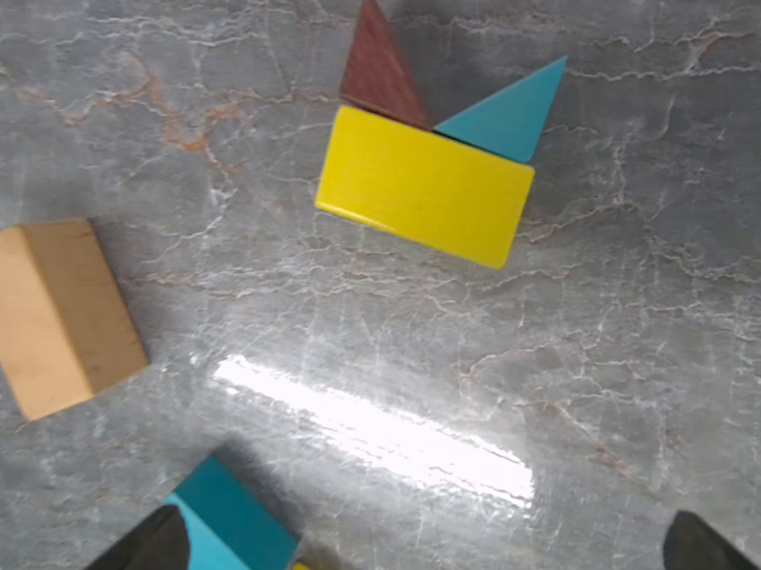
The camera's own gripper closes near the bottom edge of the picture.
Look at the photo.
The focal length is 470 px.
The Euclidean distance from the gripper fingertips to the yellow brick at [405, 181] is 3 inches.
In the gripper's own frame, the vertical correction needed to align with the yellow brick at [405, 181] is 2 inches up.
